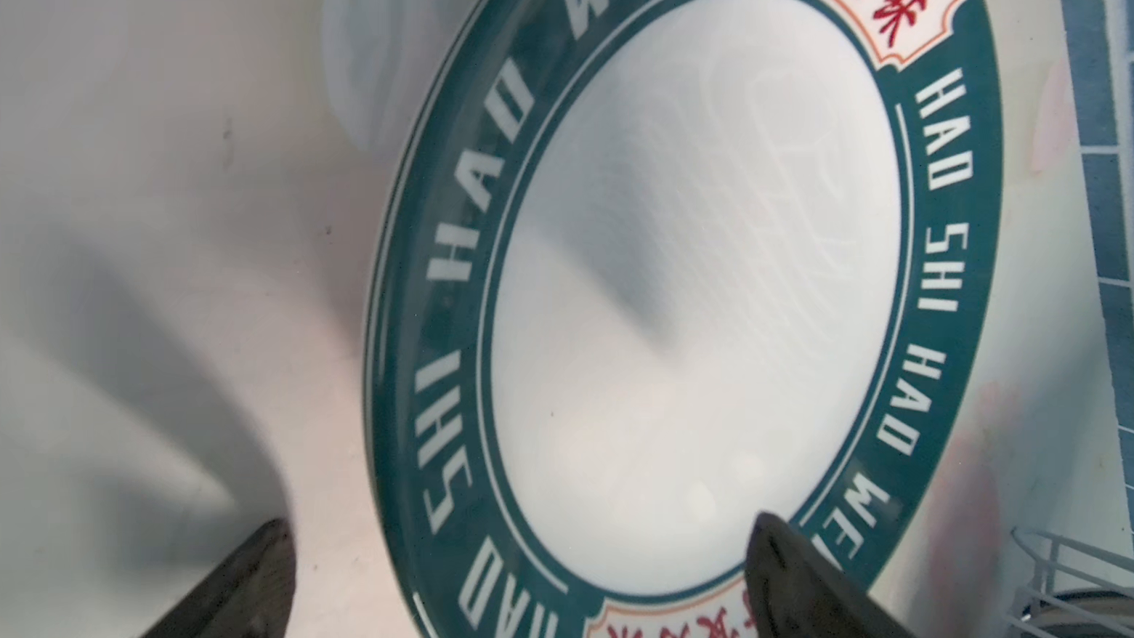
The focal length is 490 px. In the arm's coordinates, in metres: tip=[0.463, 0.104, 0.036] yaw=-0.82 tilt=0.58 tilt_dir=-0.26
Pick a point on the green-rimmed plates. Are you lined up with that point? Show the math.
Green-rimmed plates: at (690, 264)
Going straight down, the gripper lands at: (503, 525)
Offset right in the image ≈ 0.058 m
Offset up in the image ≈ 0.043 m
Image right, in the arm's axes = (cos(yaw), sin(yaw)) = (cos(-0.82), sin(-0.82)) = (0.682, -0.731)
Image up, in the arm's axes = (-sin(yaw), cos(yaw)) = (0.731, 0.682)
Move = offset right * image right + offset up * image up = 0.058 * (0.682, -0.731) + 0.043 * (0.731, 0.682) = (0.071, -0.013) m
Goal = tip + move = (0.463, 0.104) + (0.071, -0.013) = (0.534, 0.091) m
Distance to move = sqrt(0.071^2 + (-0.013)^2) = 0.072 m
Lined up (within 0.02 m)? 0.072 >= 0.02, so no
